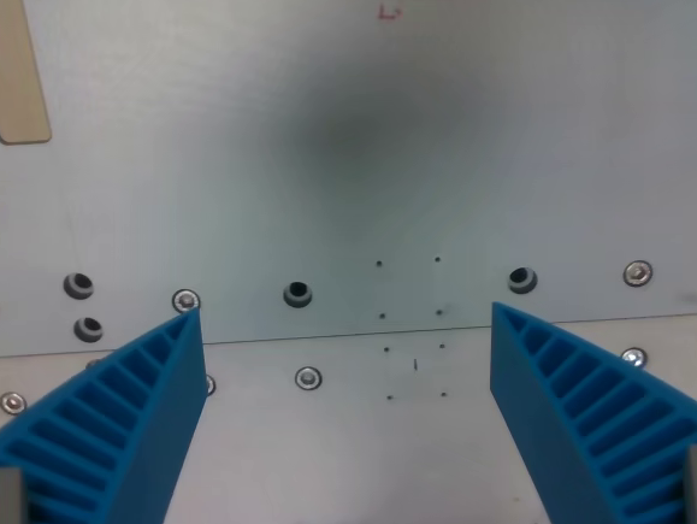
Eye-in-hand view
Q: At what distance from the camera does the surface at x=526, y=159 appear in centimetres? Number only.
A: 43.1
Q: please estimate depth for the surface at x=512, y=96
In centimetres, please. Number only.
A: 41.7
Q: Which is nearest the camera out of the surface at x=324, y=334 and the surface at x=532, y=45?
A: surface at x=532, y=45
